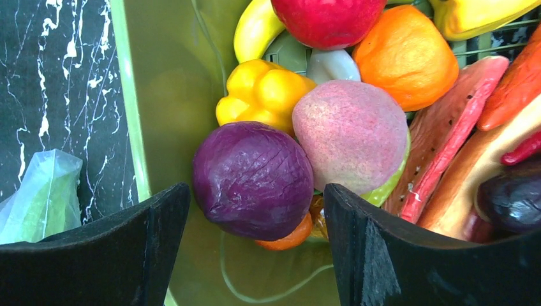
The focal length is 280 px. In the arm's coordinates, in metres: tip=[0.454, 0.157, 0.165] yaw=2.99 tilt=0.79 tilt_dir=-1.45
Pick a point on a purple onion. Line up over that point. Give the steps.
Purple onion: at (253, 180)
Spot straight below the gripper: (255, 187)
Error right in the image ≈ 0.002 m
Error up in the image ≈ 0.006 m
Image right, in the arm's axes = (cos(yaw), sin(yaw)) = (cos(2.99), sin(2.99)) = (-0.989, 0.151)
Image up, in the arm's axes = (-sin(yaw), cos(yaw)) = (-0.151, -0.989)
Move = error right × image right + error up × image up = 0.002 × (-0.989, 0.151) + 0.006 × (-0.151, -0.989) = (-0.003, -0.006) m
Goal = tip + move = (0.454, 0.157) + (-0.003, -0.006) = (0.451, 0.151) m
Distance to move = √((-0.003)² + (-0.006)²) = 0.007 m
Lined up before moving (within 0.02 m)? 0.007 < 0.02, so yes
